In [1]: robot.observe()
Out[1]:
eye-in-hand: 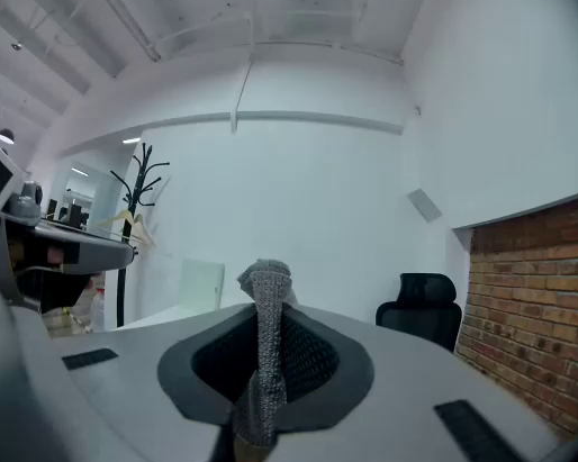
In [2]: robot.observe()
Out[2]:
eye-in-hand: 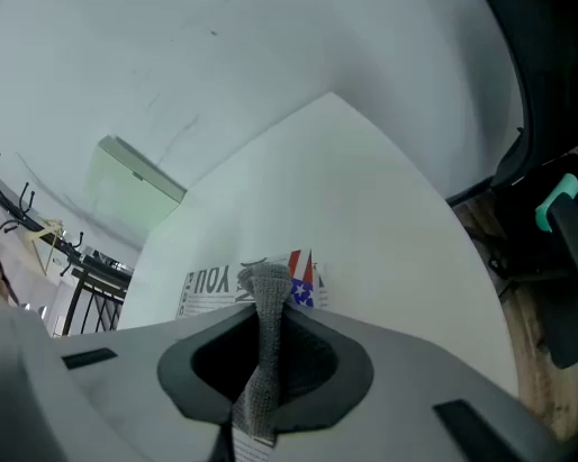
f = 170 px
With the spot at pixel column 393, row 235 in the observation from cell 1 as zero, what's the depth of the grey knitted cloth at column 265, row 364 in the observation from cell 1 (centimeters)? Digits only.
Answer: -90.1
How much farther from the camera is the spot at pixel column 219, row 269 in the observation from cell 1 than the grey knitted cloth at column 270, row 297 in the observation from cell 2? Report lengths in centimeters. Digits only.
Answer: 83.0
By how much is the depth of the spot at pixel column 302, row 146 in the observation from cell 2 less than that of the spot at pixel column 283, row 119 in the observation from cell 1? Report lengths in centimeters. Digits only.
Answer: 86.5
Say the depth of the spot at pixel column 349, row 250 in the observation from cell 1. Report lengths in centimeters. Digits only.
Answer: 98.8
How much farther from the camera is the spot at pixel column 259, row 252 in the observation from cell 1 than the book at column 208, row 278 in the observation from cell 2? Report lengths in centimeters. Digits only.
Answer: 83.9
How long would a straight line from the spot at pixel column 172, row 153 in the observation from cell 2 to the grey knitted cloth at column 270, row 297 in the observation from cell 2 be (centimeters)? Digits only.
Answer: 52.7
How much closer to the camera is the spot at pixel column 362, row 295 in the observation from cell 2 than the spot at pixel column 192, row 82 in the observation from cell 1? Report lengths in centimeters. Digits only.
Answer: 106.0
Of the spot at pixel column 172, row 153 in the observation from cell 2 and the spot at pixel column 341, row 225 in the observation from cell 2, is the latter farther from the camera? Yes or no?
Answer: no
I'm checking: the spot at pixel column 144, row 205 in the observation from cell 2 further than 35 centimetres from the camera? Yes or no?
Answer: yes
